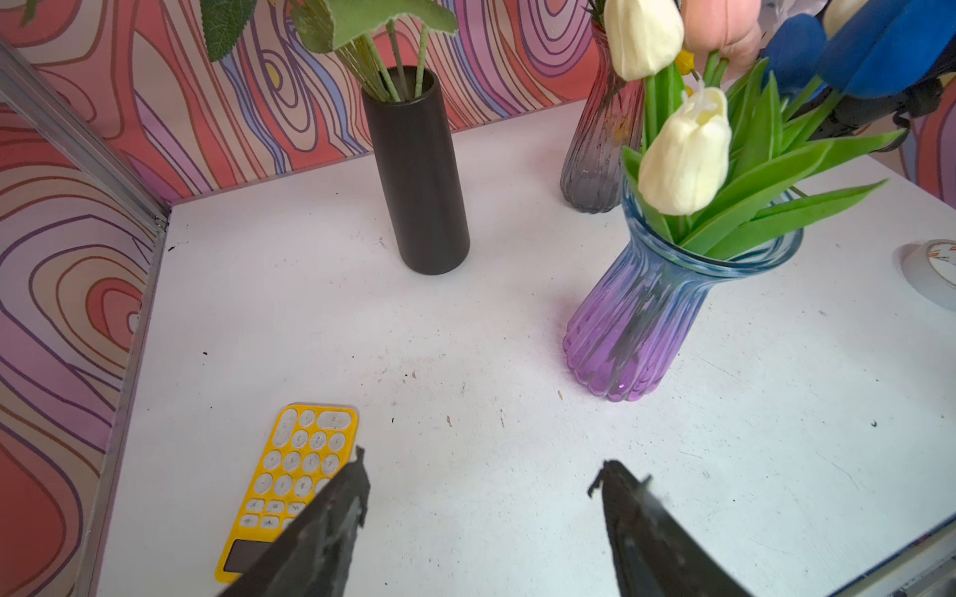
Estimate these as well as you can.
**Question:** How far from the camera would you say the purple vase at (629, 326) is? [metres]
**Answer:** Maybe 0.267 m.

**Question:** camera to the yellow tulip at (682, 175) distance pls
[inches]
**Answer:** Looks like 5.2 in.

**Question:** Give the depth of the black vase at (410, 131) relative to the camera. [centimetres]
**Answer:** Roughly 30.0 cm from the viewpoint.

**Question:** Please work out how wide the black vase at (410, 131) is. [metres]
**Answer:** The black vase at (410, 131): about 0.080 m.

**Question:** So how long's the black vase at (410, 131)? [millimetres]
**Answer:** 198 mm.

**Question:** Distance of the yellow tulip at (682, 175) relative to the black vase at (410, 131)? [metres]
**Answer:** Estimated: 0.239 m.

